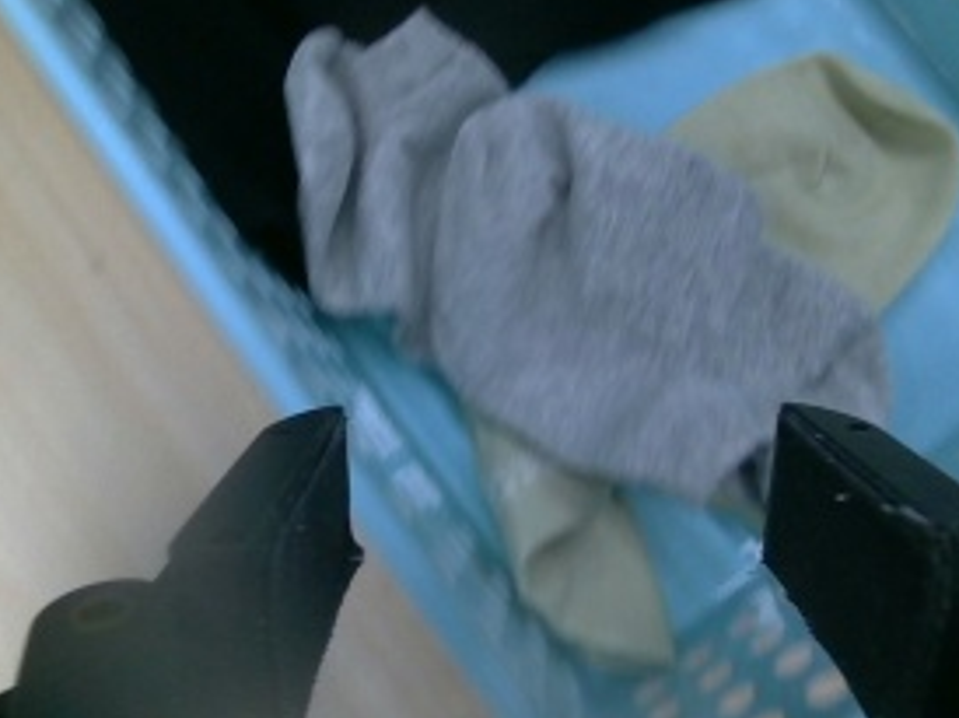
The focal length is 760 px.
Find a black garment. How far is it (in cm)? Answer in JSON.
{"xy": [208, 61], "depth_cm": 20.3}
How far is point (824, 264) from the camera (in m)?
0.21
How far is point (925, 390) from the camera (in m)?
0.22
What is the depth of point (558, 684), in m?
0.17
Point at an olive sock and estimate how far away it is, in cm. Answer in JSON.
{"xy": [827, 159], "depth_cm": 21.7}
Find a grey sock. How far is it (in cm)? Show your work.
Location: (610, 292)
Endpoints: (494, 419), (642, 137)
Apparent span = √((642 − 494)² + (419 − 137)²) = 318 px
Physical span ≈ 8.0 cm
Distance = focal length × physical span / apparent span = 760 × 8.0 / 318 = 19.1 cm
